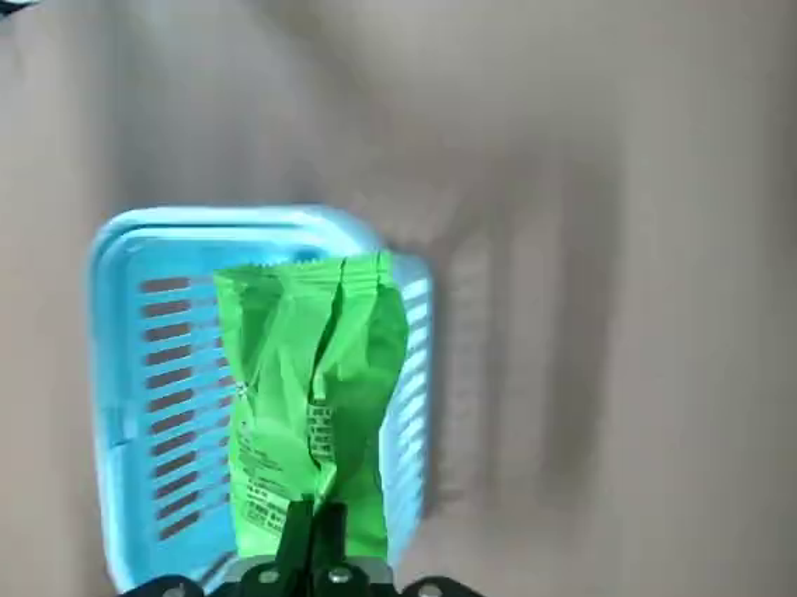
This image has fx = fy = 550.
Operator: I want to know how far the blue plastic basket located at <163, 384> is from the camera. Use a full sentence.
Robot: The estimated depth of the blue plastic basket located at <163, 384> from the camera is 43.9 centimetres.
